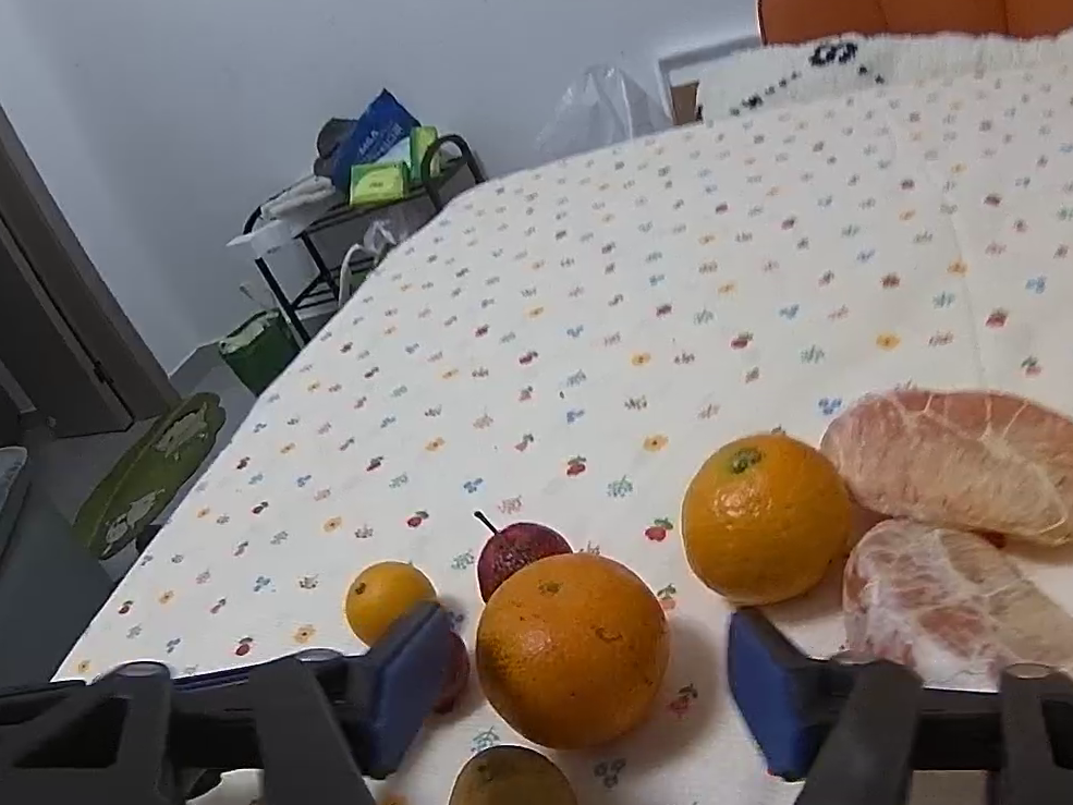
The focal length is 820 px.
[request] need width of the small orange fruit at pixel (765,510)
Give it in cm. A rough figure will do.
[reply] 4
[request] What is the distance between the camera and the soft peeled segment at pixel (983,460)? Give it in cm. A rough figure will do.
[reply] 17
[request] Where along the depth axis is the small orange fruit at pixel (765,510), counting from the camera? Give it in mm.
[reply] 171
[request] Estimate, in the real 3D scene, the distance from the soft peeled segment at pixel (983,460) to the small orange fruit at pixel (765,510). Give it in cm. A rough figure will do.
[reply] 5
